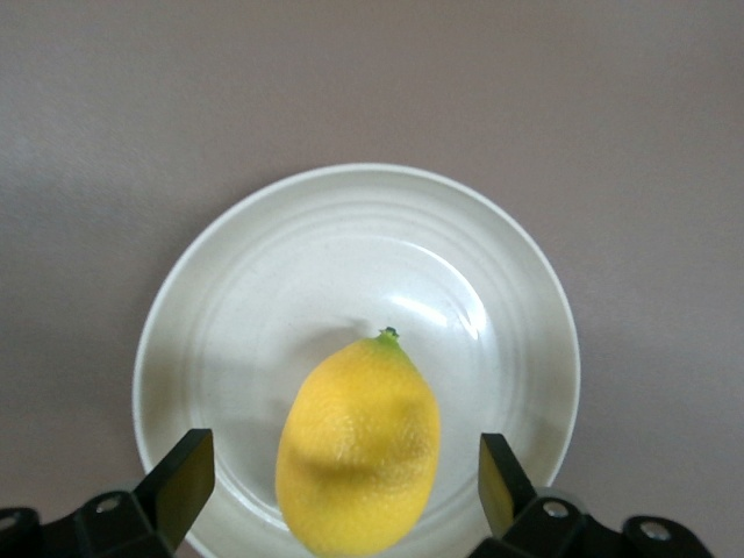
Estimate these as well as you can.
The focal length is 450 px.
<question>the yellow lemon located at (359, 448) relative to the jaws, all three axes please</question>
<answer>Right 0.5 cm; up 0.5 cm; back 0.6 cm</answer>
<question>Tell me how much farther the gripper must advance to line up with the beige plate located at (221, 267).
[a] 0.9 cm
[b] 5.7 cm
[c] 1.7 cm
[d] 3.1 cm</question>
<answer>d</answer>
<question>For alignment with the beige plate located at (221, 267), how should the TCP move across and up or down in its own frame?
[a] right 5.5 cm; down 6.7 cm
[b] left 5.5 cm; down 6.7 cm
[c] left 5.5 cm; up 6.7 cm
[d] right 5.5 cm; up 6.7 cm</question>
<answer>c</answer>
